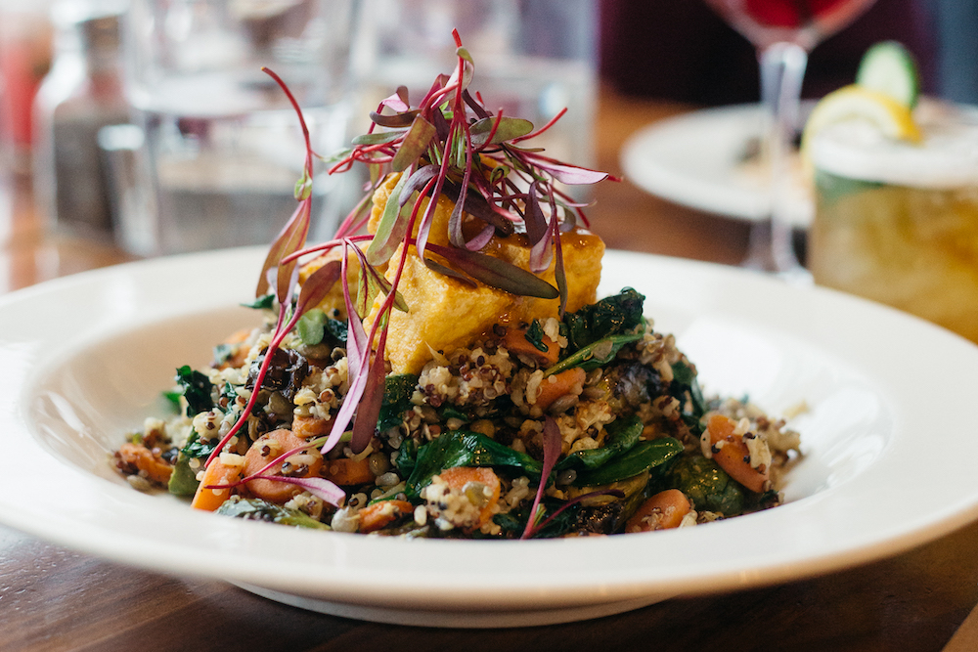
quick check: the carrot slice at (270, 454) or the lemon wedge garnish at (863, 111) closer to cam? the carrot slice
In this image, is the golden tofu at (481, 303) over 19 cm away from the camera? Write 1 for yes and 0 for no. 1
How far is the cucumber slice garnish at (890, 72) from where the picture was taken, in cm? 69.9 cm
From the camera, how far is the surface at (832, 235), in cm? 57.4 cm
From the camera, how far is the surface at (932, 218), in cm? 54.2 cm
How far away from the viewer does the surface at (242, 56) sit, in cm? 67.1 cm
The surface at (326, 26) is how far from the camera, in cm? 66.5 cm
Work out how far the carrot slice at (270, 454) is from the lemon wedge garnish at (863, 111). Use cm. 34.7 cm
